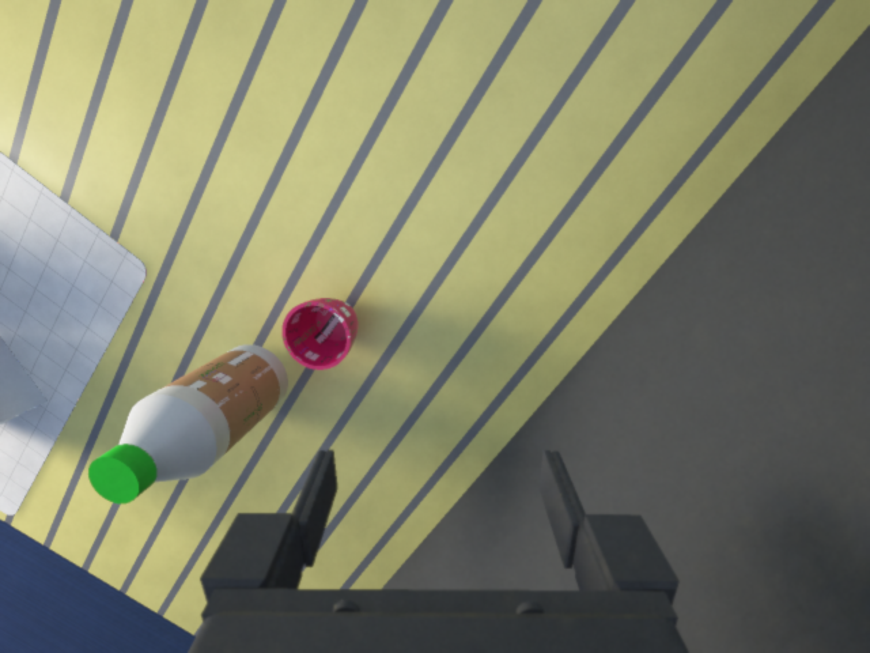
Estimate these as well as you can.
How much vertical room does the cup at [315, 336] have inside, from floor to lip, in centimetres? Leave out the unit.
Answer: 3.9
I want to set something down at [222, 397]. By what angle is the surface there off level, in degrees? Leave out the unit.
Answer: 90
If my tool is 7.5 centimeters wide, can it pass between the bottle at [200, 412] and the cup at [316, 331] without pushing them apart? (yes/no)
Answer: No
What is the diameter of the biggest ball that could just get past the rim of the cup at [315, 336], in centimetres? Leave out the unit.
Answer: 4.5
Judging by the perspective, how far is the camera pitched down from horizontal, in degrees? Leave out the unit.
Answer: 72
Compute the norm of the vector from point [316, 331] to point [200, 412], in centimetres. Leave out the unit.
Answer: 10.2
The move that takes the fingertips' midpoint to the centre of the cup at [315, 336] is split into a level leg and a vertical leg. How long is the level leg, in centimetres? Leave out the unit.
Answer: 10.6
